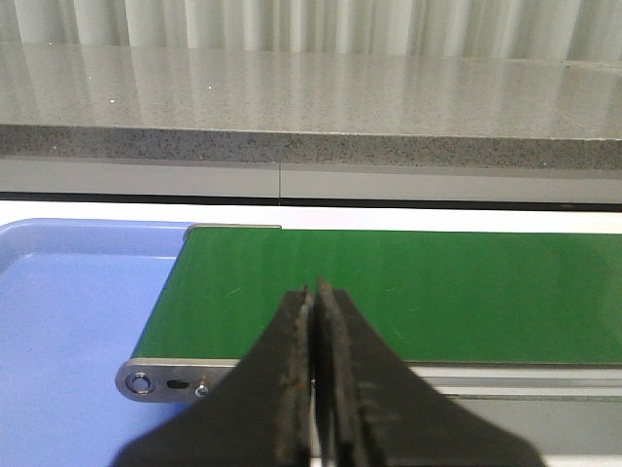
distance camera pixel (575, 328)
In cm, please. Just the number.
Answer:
28.8
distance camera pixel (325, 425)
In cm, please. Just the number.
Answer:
9.9
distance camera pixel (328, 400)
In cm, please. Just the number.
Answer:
9.4
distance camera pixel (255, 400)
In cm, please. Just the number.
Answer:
7.0
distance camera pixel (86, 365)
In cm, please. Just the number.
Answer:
34.6
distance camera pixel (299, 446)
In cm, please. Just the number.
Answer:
6.7
